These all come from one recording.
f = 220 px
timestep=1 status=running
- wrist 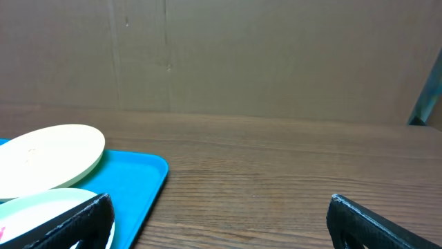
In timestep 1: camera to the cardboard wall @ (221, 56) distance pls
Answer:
0.567 m
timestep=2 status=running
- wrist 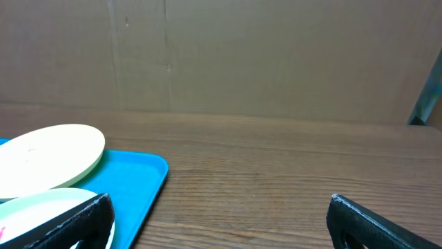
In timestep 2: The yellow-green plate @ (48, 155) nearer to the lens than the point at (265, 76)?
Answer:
yes
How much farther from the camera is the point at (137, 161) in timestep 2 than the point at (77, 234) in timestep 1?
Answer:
0.336 m
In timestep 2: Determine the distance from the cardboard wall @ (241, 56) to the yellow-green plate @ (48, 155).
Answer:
0.461 m
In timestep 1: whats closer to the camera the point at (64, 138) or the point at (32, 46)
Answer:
the point at (64, 138)
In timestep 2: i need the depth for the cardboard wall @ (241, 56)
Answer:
0.563 m
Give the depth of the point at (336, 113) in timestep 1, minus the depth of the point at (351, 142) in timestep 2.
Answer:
0.097 m
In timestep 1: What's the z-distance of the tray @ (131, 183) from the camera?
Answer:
0.359 m
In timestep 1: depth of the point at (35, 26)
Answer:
0.572 m
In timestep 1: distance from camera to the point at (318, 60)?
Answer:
0.552 m
